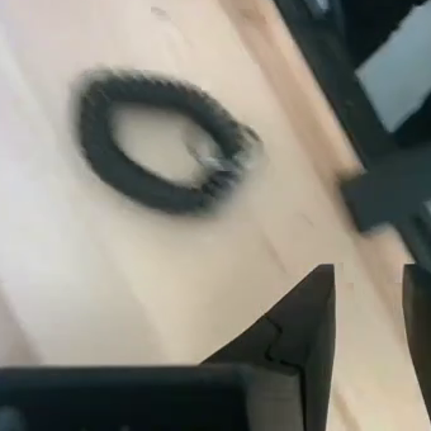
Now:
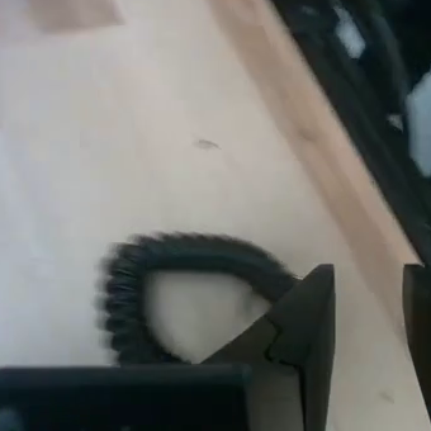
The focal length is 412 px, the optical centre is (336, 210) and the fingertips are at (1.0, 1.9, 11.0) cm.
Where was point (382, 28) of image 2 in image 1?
out of view
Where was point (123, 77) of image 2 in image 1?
out of view
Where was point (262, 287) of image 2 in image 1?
[209, 124]
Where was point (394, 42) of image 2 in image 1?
out of view
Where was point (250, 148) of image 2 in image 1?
[196, 19]
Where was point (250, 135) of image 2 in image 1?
[196, 8]
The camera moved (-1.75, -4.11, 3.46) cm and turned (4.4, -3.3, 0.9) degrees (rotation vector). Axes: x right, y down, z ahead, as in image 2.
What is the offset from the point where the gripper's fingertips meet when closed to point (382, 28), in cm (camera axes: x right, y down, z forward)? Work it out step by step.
Match in image 1: out of view, so can't triangulate
Depth by eye ≈ 13.6 cm
Right of the camera = (x - centre x) × depth / focal length = (382 - 336) × 13.6 / 412 = 1.5 cm
Down from the camera = (y - centre y) × depth / focal length = (28 - 210) × 13.6 / 412 = -6.0 cm
From the fingertips = (right, down, depth) - fingertips = (1.5, -6.0, 13.6) - (1.0, 1.9, 11.0) = (0.5, -7.9, 2.6) cm
Between the fingers? no
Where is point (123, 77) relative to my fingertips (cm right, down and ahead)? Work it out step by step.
Match in image 1: out of view, so can't triangulate
Depth by eye ≈ 12.7 cm
Right of the camera = (x - centre x) × depth / focal length = (123 - 336) × 12.7 / 412 = -6.6 cm
Down from the camera = (y - centre y) × depth / focal length = (77 - 210) × 12.7 / 412 = -4.1 cm
From the fingertips = (right, down, depth) - fingertips = (-6.6, -4.1, 12.7) - (1.0, 1.9, 11.0) = (-7.6, -6.0, 1.7) cm
Between the fingers? no
